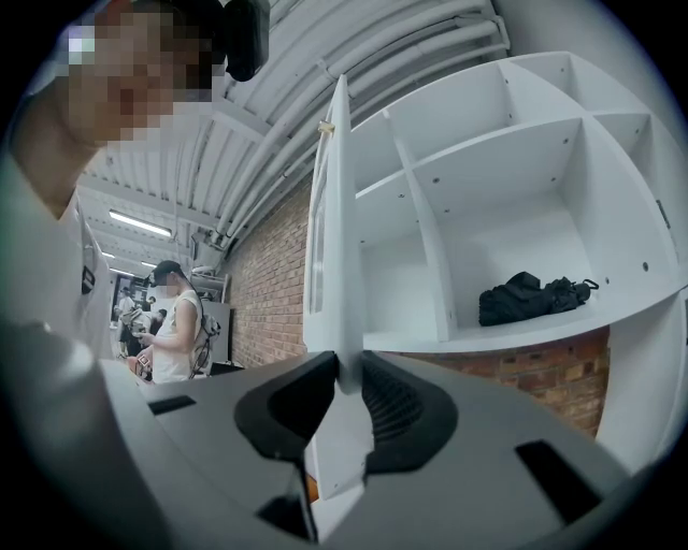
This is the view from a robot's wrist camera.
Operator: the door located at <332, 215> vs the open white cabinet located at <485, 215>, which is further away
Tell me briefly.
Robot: The open white cabinet.
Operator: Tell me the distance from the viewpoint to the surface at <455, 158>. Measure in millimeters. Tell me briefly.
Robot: Maybe 237mm.
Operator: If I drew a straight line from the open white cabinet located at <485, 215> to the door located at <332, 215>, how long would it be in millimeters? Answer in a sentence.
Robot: It's about 470mm.
